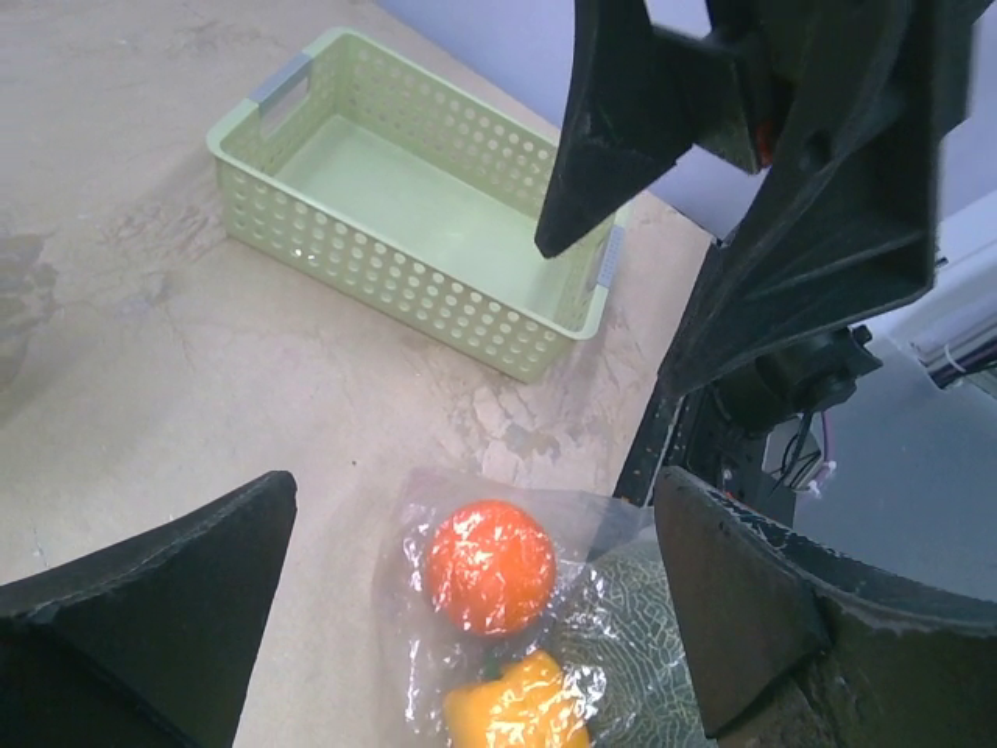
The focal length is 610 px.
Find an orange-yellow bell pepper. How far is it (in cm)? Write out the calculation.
Location: (521, 709)
Edge pixels: (444, 698), (580, 698)
Size in pixels = 580 - 444 = 136 px
Real size ≈ 7.1 cm
Depth = focal length × real size / size in pixels = 610 × 7.1 / 136 = 31.8 cm
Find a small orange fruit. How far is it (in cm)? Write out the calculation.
Location: (489, 568)
Edge pixels: (491, 501), (491, 635)
Size in pixels = 635 - 501 = 134 px
Real size ≈ 7.3 cm
Depth = focal length × real size / size in pixels = 610 × 7.3 / 134 = 33.2 cm
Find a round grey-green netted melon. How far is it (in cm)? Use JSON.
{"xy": [614, 642], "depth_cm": 31.3}
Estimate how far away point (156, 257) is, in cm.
42.8
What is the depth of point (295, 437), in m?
0.400
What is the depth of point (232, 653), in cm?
11.2
